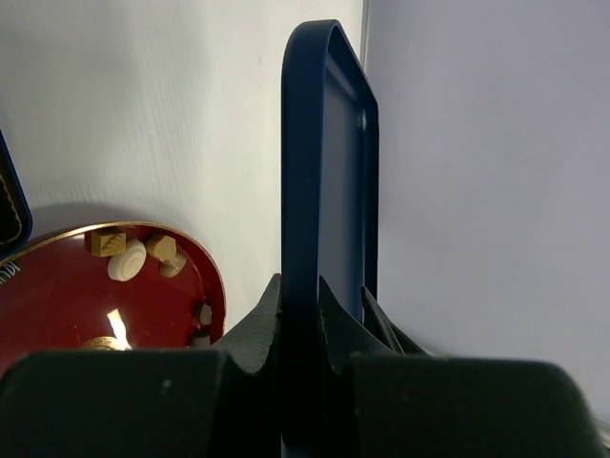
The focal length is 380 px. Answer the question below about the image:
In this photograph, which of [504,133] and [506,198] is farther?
[506,198]

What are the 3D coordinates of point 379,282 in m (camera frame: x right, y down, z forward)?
(0.179, 0.125, 0.909)

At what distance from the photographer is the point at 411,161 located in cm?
71.5

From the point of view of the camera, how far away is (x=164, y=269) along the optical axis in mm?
368

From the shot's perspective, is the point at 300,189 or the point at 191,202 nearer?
the point at 300,189

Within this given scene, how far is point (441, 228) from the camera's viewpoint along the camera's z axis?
29.39 inches

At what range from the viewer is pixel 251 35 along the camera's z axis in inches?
15.12

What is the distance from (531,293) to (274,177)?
1.783 ft

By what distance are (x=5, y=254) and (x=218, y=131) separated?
22.7 cm

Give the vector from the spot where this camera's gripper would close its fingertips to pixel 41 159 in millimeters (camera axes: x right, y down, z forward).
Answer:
(-180, -67, 107)

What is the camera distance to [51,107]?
0.252 metres

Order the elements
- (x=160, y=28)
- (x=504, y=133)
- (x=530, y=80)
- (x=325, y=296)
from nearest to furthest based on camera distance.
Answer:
1. (x=325, y=296)
2. (x=160, y=28)
3. (x=530, y=80)
4. (x=504, y=133)

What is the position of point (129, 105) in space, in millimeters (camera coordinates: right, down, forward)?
(-141, -100, 297)

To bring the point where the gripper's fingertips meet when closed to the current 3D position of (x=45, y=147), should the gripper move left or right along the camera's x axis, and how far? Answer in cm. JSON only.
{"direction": "left", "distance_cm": 17.7}

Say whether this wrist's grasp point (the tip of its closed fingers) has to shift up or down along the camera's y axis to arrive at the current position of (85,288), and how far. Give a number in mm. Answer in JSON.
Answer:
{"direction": "down", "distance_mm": 30}

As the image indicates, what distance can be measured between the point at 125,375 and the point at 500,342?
900 millimetres

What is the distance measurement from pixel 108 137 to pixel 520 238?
0.662 metres

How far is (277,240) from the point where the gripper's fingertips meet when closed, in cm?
39.9

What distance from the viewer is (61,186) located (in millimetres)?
272

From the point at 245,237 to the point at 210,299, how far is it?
0.298 ft

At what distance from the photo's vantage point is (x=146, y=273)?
35.6 centimetres

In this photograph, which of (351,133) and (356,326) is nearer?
(356,326)

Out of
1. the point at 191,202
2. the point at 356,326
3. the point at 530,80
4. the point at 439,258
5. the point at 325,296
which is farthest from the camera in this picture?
the point at 439,258

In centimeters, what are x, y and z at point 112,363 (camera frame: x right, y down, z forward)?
(-1.7, 1.2, 3.3)

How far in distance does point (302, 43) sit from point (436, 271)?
2.494 feet

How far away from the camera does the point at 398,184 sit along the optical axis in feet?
2.469

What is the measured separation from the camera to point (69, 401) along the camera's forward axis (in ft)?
0.102
